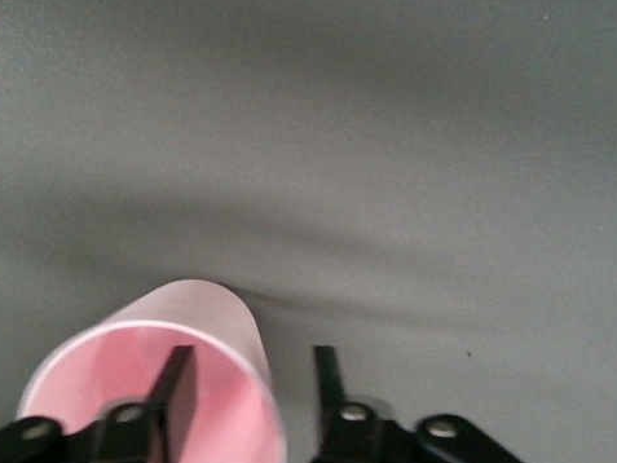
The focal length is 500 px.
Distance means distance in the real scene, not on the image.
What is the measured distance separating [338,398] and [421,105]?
0.449 ft

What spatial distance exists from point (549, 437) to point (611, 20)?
191mm

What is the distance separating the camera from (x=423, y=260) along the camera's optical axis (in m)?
0.23

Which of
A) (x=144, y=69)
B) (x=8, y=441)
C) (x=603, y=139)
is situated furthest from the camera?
(x=603, y=139)

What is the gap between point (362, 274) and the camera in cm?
22.6

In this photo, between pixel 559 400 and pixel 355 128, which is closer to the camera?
pixel 355 128

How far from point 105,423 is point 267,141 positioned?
13.2 centimetres

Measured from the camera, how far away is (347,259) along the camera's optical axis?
225 mm

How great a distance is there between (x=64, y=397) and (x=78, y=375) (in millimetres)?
10

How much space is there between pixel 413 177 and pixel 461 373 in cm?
9.3

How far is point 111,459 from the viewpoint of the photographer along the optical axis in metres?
0.10

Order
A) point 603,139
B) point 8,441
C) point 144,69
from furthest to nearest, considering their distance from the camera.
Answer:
point 603,139, point 144,69, point 8,441

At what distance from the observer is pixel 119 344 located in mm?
196

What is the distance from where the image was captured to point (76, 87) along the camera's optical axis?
0.20 metres

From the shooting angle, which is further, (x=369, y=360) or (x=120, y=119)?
(x=369, y=360)

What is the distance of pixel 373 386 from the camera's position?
23.5 centimetres

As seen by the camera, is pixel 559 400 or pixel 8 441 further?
pixel 559 400

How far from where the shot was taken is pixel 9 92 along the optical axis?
7.91 inches

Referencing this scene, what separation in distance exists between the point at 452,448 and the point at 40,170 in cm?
19.0

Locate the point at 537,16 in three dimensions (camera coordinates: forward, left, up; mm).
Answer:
(216, -99, 93)

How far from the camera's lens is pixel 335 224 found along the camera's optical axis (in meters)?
0.22

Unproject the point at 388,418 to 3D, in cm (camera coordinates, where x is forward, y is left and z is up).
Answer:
(23.4, -3.6, -8.5)

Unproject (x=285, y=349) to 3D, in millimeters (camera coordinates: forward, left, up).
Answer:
(229, 11, -53)
